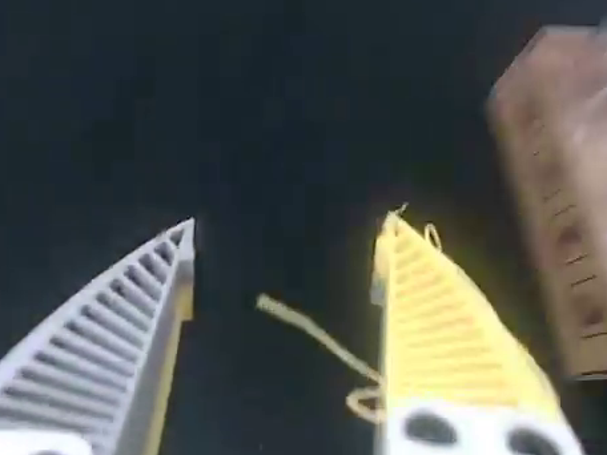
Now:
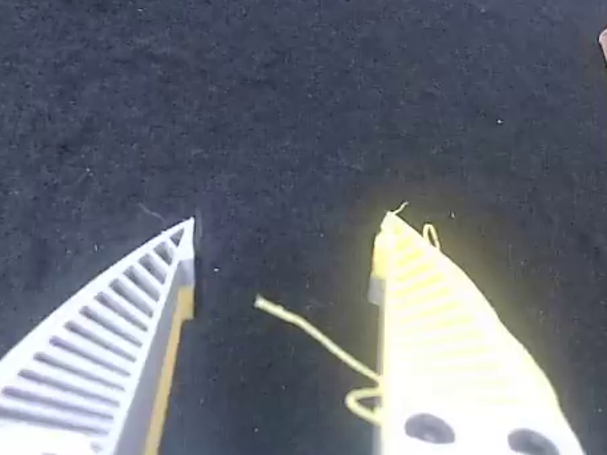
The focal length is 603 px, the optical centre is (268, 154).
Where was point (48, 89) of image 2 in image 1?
[89, 224]
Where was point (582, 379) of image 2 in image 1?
hidden
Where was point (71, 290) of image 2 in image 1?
hidden
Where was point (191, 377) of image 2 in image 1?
[205, 417]
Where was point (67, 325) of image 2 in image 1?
on the gripper
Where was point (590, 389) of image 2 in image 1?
hidden
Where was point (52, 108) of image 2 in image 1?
[93, 237]
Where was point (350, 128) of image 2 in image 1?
[305, 220]
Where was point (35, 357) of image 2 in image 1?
on the gripper
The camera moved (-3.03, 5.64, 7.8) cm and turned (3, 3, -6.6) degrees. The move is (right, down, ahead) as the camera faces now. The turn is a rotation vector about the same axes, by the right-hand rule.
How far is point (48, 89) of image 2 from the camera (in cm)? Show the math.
Same point in image 1: (89, 224)
Lens distortion: small
With the camera's turn undone = (89, 224) rotated by (-3, -3, 6.6) degrees = (44, 234)
Parallax in y = 234 − 89 = 145 px
Pixels from centre = 234 − 154 = 80 px
Depth = (focal length × move down − pixels from centre × move ahead) ÷ parallax = (603 × 5.64 − 80 × 7.8) ÷ 145 = (3400.92 − 624) ÷ 145 = 2776.92 ÷ 145 = 19.2 cm
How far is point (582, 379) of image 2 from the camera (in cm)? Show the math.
Same point in image 1: hidden, so can't triangulate
Depth ≈ 18.4 cm
